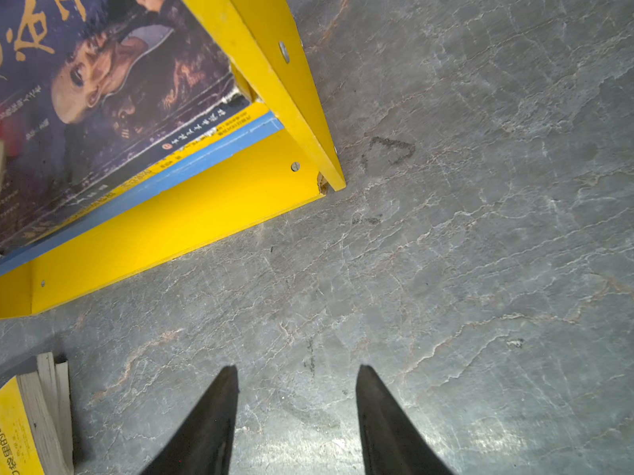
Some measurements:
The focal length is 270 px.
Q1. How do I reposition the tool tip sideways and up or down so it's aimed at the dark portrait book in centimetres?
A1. Left 10.9 centimetres, up 8.8 centimetres.

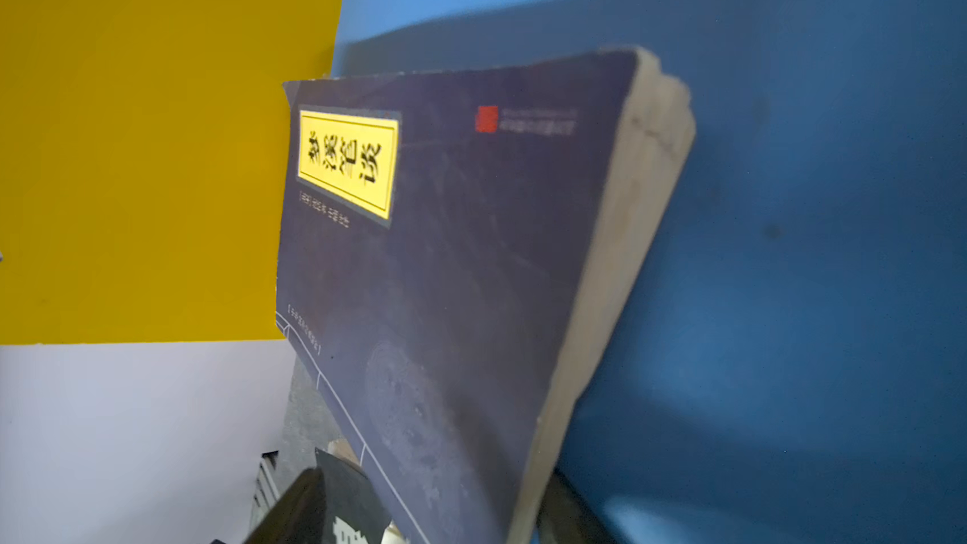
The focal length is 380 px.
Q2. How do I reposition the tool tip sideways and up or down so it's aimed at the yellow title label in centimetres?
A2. Left 3.0 centimetres, up 6.2 centimetres.

